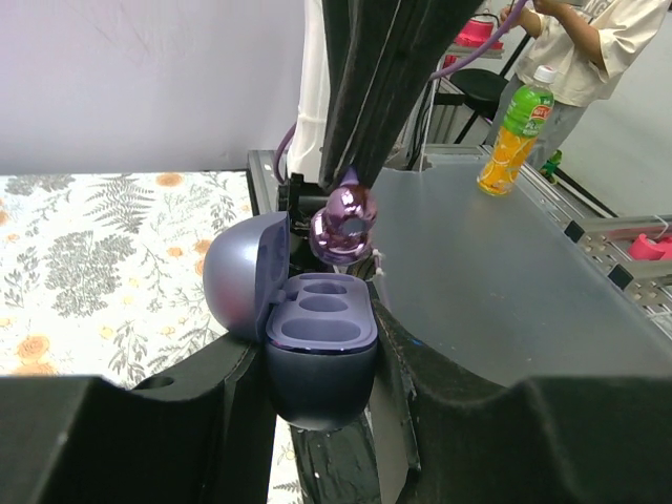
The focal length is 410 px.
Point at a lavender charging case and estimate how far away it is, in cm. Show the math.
Location: (313, 322)
Opposite edges: (239, 224), (362, 410)
Size in pixels = √((362 − 239)² + (410 − 224)²) = 223 px
Actual size ≈ 5.3 cm
Depth = focal length × actual size / size in pixels = 410 × 5.3 / 223 = 9.7 cm
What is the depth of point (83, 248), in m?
0.523
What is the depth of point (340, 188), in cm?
10.3
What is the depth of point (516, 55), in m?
1.787
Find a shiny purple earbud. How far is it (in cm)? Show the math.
Location: (341, 226)
Opposite edges: (325, 206), (369, 240)
Size in pixels = √((369 − 325)² + (240 − 206)²) = 56 px
Actual size ≈ 1.4 cm
Depth = focal length × actual size / size in pixels = 410 × 1.4 / 56 = 10.2 cm
